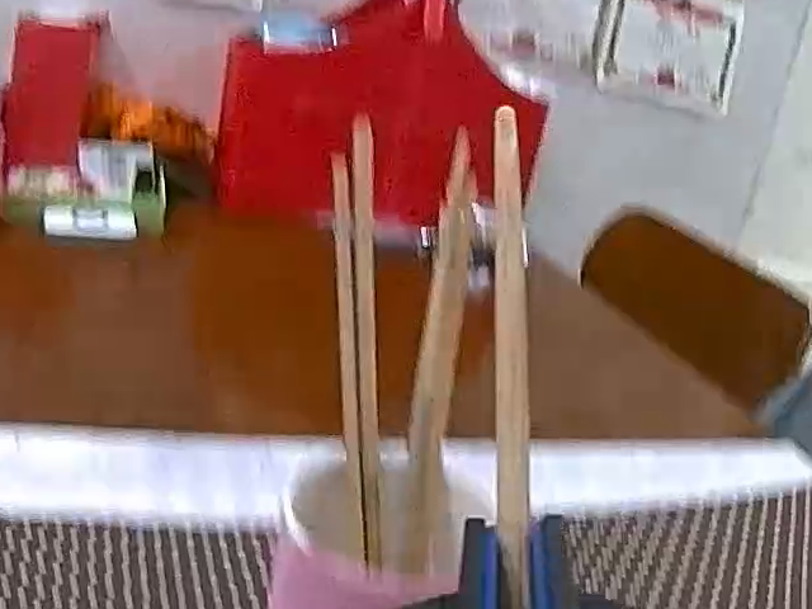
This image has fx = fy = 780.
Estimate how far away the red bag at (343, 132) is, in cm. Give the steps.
Physical size: about 36.2 cm
Endpoints: (219, 203), (481, 56)
Size in the image = sqrt((481 - 219)^2 + (203 - 56)^2) = 300 px
Distance = focal length * physical size / size in the image = 780 * 36.2 / 300 = 94.1 cm
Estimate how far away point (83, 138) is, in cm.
83.4
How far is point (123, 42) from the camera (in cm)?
89.5
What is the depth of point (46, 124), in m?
0.776
